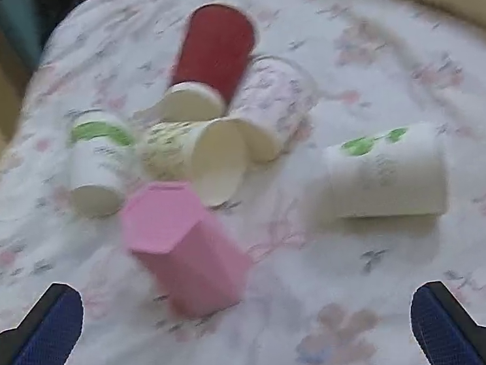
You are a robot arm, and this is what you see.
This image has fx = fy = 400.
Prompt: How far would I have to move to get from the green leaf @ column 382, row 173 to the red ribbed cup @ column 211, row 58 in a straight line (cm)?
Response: 22.3 cm

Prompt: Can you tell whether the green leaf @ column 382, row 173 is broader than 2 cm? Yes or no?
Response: Yes

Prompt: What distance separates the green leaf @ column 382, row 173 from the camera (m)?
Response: 0.259 m

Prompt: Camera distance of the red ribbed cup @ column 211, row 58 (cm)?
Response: 40.0 cm

